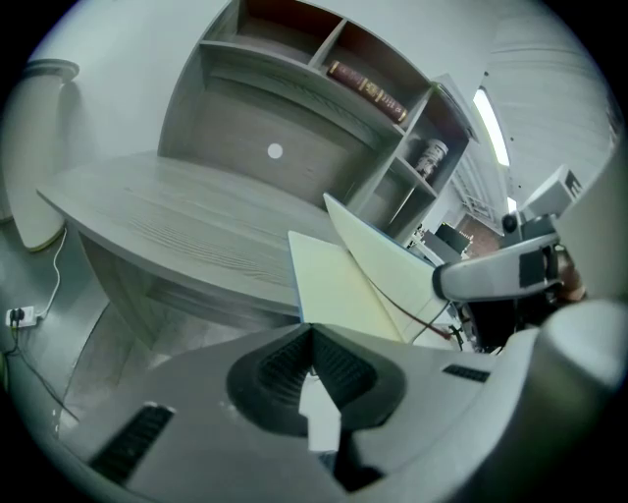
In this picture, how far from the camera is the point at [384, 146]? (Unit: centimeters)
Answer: 38.7 centimeters
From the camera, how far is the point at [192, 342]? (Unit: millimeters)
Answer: 504 millimeters
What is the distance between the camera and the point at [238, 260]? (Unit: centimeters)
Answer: 15.0 centimeters
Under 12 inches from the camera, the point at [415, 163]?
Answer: nope
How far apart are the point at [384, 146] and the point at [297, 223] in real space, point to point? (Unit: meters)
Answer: 0.384 meters
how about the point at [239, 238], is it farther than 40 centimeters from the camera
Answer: nope
